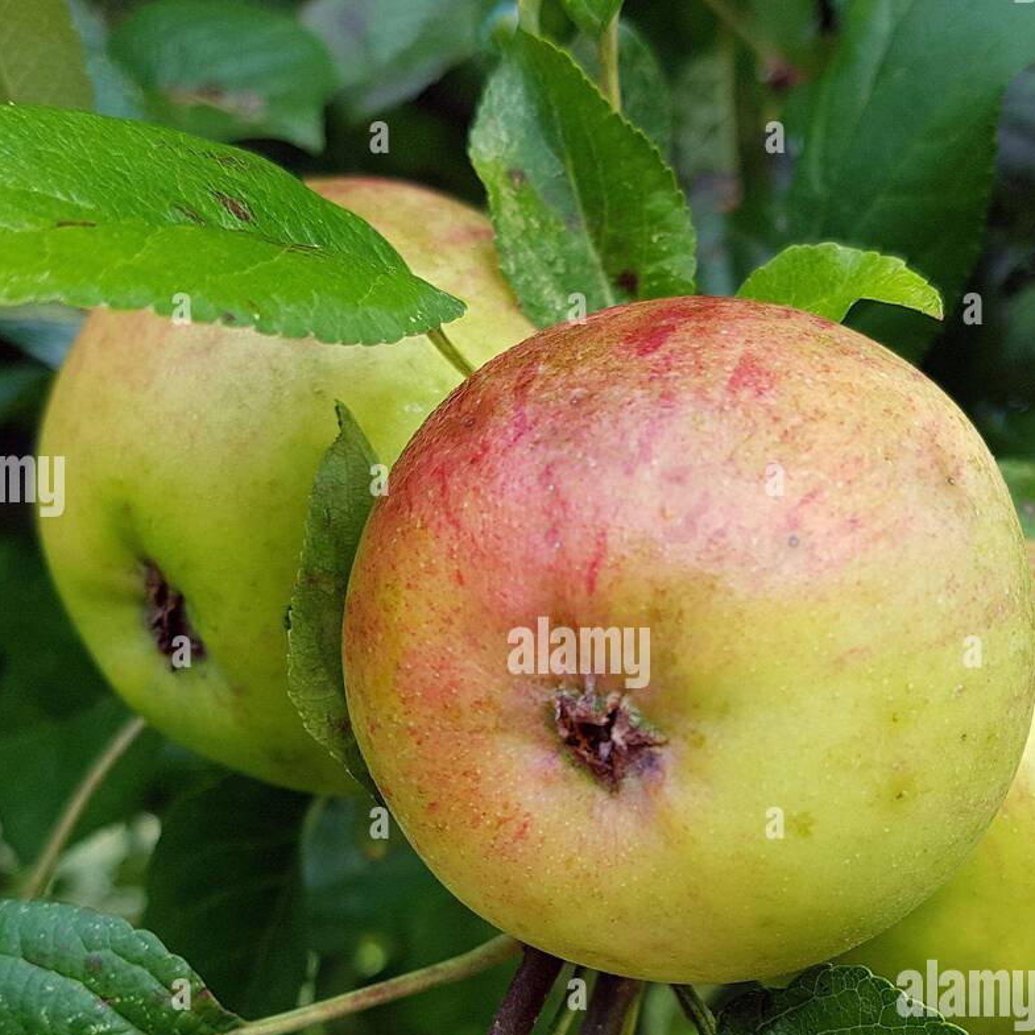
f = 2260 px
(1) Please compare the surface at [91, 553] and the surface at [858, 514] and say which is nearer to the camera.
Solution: The surface at [858, 514] is nearer the lens.
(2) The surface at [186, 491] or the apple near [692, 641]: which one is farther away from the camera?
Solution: The surface at [186, 491] is further.
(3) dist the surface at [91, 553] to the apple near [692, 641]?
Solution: About 10.4 cm.
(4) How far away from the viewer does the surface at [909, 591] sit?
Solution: About 22.3 cm from the camera.
